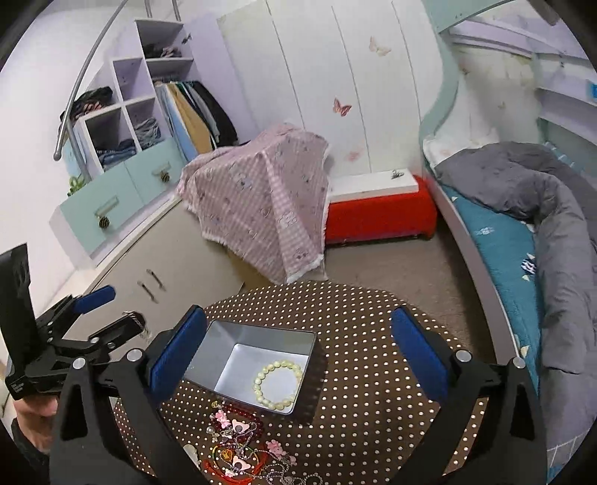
[request] What's the distance to the surface at column 284, row 128 from the camera position?
[reply] Roughly 51.6 inches from the viewpoint.
[request] Find the distance between the surface at column 284, row 128 and the surface at column 212, row 227.
[reply] About 29.7 inches.
[request] In this image, is the surface at column 212, row 227 over 100 inches away from the camera?
[reply] no
[request] Is the surface at column 407, row 89 at less than 20 inches from the camera?
[reply] no
[request] Work out how far the surface at column 185, row 271 is from the camera's viewpoint.
[reply] Roughly 38.2 inches.
[request] Is the surface at column 361, row 180 more than 40 inches from where the picture was taken?
[reply] yes
[request] Checking: how far is the surface at column 185, row 271 from the surface at column 361, row 180?
[reply] Around 45.9 inches.
[request] Does the surface at column 191, row 95 fall at a range of less than 30 inches from the camera?
[reply] no
